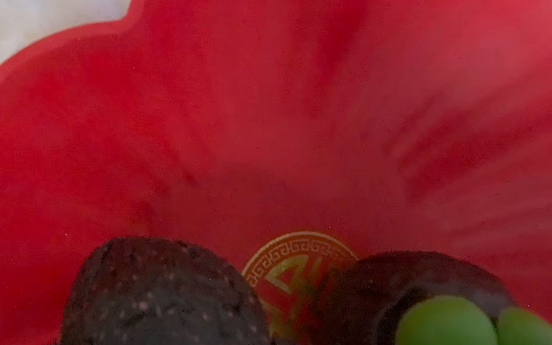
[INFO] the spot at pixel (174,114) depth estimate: 12.8cm
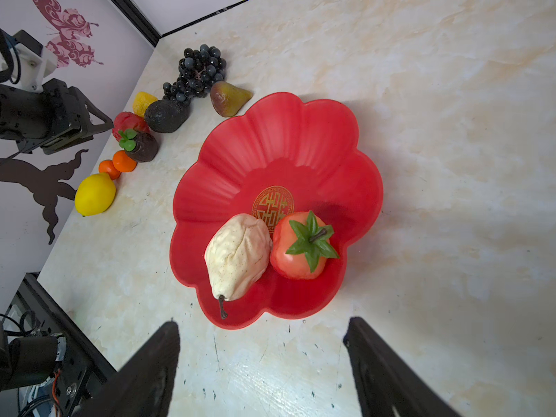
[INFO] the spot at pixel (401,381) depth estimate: 6.9cm
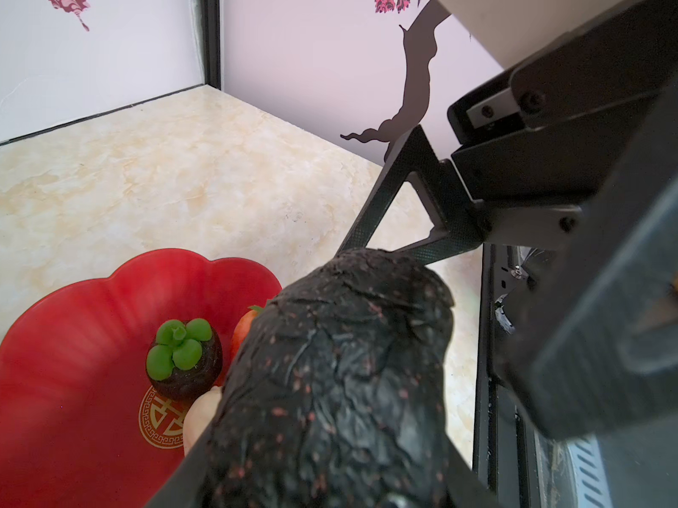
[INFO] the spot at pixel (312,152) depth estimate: 58.6cm
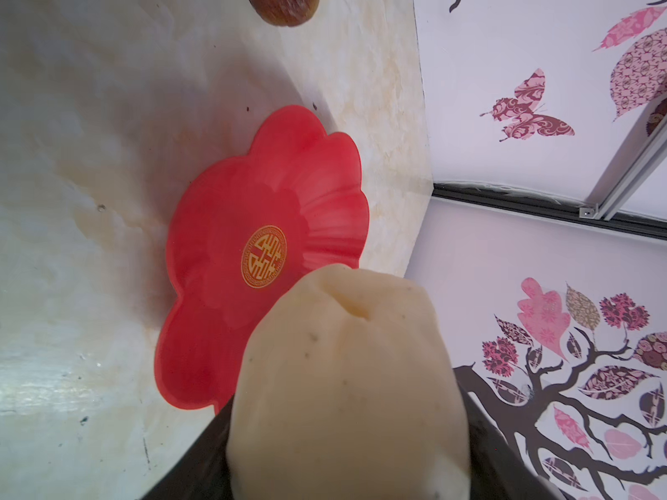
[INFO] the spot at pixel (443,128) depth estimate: 68.2cm
